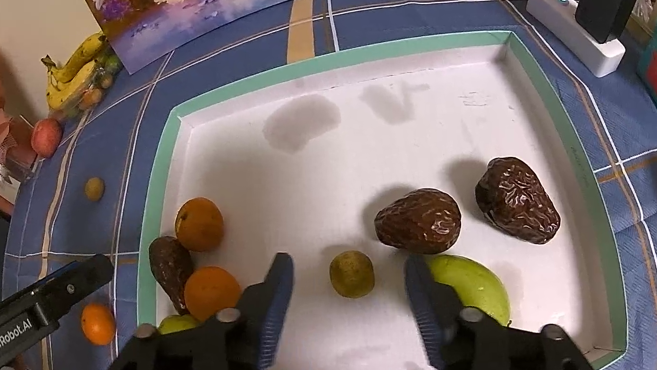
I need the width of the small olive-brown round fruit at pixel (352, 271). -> Something like 22 millimeters.
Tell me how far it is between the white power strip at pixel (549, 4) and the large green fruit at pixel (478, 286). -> roughly 280 millimeters
